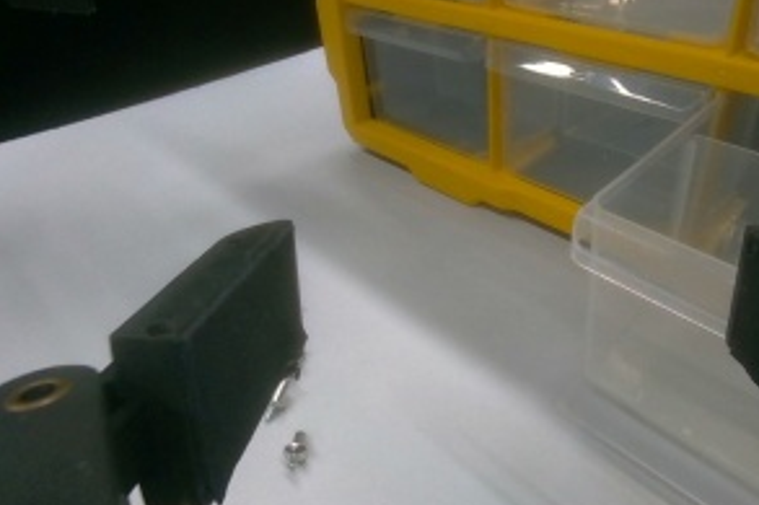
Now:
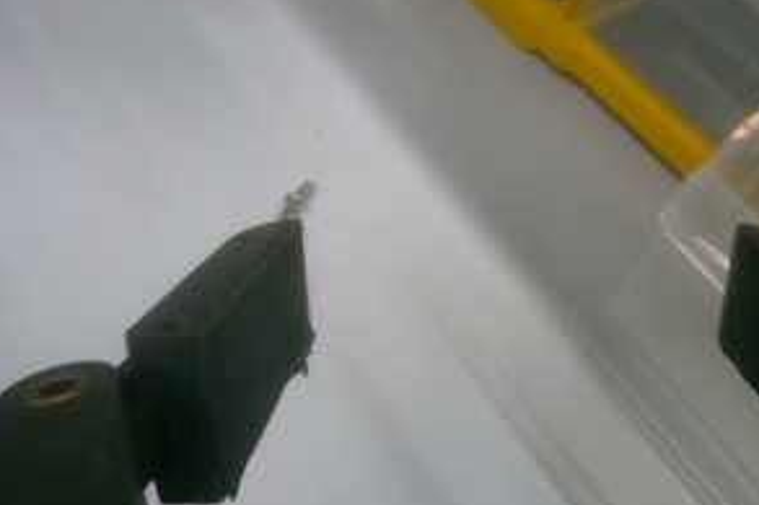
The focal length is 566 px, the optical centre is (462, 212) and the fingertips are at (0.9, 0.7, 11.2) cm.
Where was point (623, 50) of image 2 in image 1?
[550, 180]
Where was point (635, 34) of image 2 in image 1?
[559, 167]
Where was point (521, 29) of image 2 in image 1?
[463, 188]
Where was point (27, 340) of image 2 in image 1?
out of view
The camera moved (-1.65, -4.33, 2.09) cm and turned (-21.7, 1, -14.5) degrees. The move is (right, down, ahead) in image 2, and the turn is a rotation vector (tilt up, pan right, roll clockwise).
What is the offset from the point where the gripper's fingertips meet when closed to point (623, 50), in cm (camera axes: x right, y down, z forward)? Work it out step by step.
Same point in image 1: (550, 180)
Lens distortion: small
Without the rotation = (550, 180) rotated by (21.7, -1, 14.5) degrees = (582, -23)
Shift in y = -23 - 50 = -73 px
Pixels from centre = -23 - 212 = -235 px
Depth = (focal length × move down - pixels from centre × move ahead) / shift = (566 × (-4.33) - (-235) × 2.09) / (-73) = (-2450.78 - (-491.15)) / (-73) = -1959.63 / (-73) = 26.8 cm
Right of the camera = (x - centre x) × depth / focal length = (623 - 462) × 26.8 / 566 = 7.6 cm
Down from the camera = (y - centre y) × depth / focal length = (50 - 212) × 26.8 / 566 = -7.7 cm
Offset = (right, down, depth) - fingertips = (7.6, -7.7, 26.8) - (0.9, 0.7, 11.2) = (6.7, -8.4, 15.6) cm
Between the fingers? no
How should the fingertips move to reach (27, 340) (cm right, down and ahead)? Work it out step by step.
Same point in image 1: out of view, so can't triangulate
Depth by eye ≈ 18.2 cm
Right of the camera ≈ -14.2 cm
Down from the camera ≈ 4.2 cm
Offset = (right, down, depth) - fingertips = (-14.2, 4.2, 18.2) - (0.9, 0.7, 11.2) = (-15.1, 3.5, 7.0) cm
Between the fingers? no
